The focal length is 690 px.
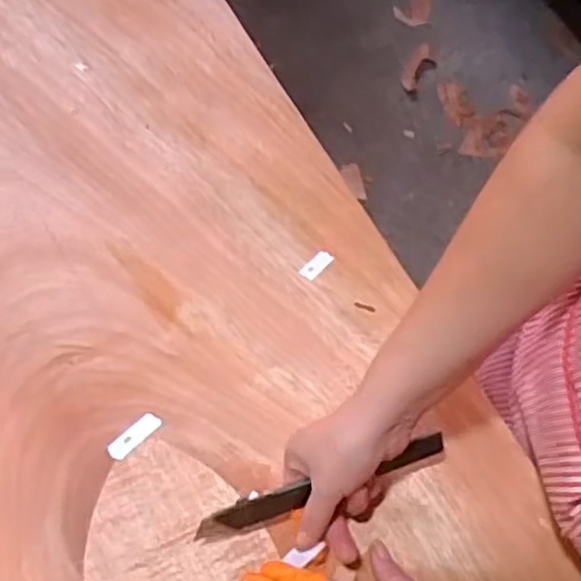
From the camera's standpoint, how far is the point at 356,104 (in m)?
1.66

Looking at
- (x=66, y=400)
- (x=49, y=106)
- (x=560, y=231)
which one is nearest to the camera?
(x=560, y=231)

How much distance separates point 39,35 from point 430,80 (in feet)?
3.78

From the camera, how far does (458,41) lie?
1.74 metres

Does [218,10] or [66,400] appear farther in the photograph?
[218,10]

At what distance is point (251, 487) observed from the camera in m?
0.51

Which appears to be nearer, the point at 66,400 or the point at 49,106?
the point at 66,400

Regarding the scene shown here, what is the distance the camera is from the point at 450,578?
1.585ft

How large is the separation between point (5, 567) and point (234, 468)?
0.16 metres

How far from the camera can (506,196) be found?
1.201 feet

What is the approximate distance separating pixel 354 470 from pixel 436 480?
10.0 centimetres

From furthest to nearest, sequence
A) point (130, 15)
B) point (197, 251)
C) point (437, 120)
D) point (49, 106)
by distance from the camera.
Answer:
point (437, 120), point (130, 15), point (49, 106), point (197, 251)

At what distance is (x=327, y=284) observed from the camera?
595mm

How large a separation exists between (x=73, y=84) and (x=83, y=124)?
0.180ft

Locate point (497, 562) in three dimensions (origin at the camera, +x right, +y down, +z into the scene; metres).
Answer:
(0.146, 0.190, 0.488)

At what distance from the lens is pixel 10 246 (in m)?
0.60

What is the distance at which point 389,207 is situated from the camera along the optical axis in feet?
4.98

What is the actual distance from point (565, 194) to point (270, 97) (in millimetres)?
406

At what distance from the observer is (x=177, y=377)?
0.54 meters

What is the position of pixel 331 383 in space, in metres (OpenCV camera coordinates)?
(0.033, 0.072, 0.549)

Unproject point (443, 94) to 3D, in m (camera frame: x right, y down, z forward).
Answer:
(0.370, -0.473, 1.634)

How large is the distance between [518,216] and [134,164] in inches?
15.52

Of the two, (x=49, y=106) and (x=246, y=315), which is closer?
(x=246, y=315)
